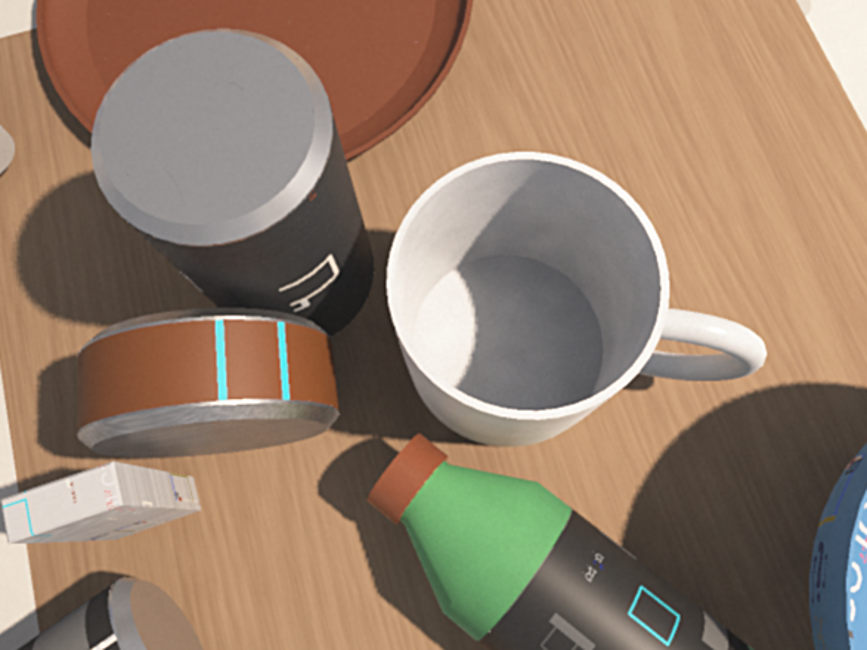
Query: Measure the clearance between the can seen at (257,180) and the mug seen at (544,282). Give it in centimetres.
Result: Around 1.9 cm
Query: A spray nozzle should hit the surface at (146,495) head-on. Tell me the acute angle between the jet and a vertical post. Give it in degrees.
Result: Around 90 degrees
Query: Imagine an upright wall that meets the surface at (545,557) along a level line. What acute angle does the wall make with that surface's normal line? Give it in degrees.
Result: Around 15 degrees
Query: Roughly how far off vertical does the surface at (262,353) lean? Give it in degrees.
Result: Around 54 degrees
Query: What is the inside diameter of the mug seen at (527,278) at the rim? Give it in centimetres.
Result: Around 7.9 cm
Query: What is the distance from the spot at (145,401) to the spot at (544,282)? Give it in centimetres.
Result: Around 16.4 cm
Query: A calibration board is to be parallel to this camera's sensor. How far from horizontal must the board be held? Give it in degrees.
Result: Around 15 degrees
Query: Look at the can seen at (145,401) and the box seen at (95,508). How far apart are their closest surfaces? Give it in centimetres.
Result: Around 0.7 cm
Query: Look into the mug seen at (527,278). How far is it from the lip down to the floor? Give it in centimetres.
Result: Around 8.3 cm
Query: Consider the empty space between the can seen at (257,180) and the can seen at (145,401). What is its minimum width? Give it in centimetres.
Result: Around 0.4 cm
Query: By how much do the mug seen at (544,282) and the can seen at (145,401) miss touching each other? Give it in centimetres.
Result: Around 2.4 cm
